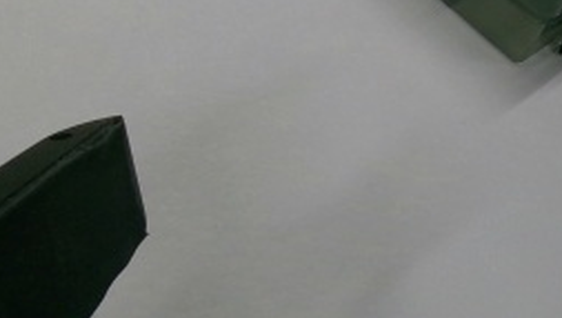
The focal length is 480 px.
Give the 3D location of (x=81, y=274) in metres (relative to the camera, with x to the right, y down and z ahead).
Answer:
(-0.030, 0.018, 0.078)

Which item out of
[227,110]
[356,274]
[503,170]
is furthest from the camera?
[227,110]

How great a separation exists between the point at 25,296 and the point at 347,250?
0.14 metres

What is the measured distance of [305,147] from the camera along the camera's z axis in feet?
0.72

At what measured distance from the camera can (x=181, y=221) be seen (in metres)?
0.21

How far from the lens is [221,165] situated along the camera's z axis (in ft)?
0.72

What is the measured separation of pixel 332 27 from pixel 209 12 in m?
0.07

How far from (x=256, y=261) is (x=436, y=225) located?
0.252 feet

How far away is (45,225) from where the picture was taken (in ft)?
0.23

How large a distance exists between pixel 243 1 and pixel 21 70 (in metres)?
0.11

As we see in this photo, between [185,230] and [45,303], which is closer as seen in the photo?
[45,303]

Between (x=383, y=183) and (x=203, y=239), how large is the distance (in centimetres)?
8.0

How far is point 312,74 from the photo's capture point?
0.24 m

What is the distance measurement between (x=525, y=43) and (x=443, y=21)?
4.8cm

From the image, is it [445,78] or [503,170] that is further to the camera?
[445,78]

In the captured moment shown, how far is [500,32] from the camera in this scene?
0.785 ft

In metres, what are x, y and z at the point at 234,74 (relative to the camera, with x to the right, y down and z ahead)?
(-0.022, -0.041, 0.244)

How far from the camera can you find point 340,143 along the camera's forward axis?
0.727 feet

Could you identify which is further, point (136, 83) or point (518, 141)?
point (136, 83)

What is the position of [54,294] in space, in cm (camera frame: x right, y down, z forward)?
(-3.2, 1.9, 7.2)

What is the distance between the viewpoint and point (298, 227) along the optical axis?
201mm

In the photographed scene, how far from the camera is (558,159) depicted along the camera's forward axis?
8.35 inches

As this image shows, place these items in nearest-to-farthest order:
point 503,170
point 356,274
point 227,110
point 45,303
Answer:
point 45,303 → point 356,274 → point 503,170 → point 227,110
